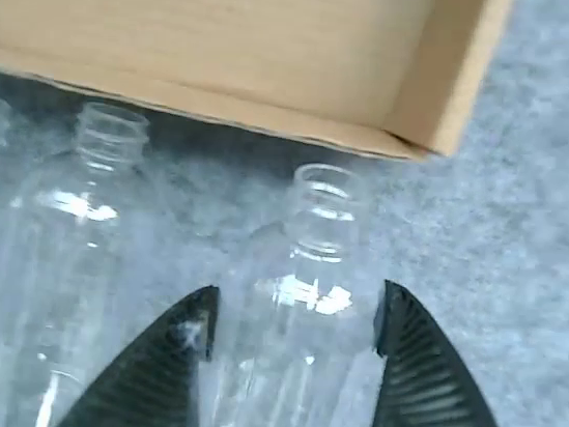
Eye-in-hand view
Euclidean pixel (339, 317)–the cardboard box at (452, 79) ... 4 in
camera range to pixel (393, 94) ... 6 in
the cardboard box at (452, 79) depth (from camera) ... 4 in
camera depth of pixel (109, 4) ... 6 in
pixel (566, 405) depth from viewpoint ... 7 in
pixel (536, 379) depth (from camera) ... 7 in
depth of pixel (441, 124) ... 4 in
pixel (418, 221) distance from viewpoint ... 6 in
